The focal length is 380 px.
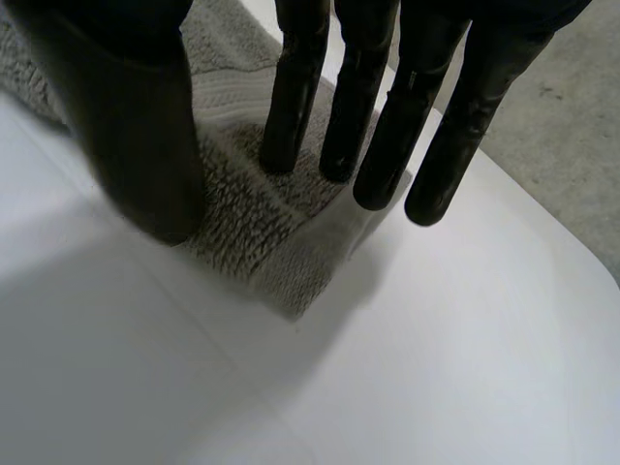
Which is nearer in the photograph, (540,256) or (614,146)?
(540,256)

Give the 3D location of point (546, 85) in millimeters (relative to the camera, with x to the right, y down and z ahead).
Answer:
(313, -187, 492)

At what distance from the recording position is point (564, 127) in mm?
498

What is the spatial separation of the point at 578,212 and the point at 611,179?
56 millimetres

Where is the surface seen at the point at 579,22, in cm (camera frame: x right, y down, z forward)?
(33.0, -24.9, 45.7)

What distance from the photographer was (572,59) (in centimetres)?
47.2

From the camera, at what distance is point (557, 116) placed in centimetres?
49.8

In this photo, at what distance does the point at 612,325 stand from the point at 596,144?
0.252 m

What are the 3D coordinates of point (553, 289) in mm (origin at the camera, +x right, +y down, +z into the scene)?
(215, 52, 329)

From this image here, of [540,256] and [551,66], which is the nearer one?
[540,256]

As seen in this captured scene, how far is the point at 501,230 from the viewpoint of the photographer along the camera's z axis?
356 mm

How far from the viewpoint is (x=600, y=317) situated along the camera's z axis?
35.5 centimetres

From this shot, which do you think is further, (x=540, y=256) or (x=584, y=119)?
(x=584, y=119)

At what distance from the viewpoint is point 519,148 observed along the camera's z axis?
0.532 metres

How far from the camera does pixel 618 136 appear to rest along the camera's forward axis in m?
0.475

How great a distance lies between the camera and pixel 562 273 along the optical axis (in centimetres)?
37.6

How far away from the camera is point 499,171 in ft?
1.720

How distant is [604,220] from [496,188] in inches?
7.40

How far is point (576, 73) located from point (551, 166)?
0.118 meters

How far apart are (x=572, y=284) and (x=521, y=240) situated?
0.067 m

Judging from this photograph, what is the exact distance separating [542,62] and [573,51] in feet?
0.108
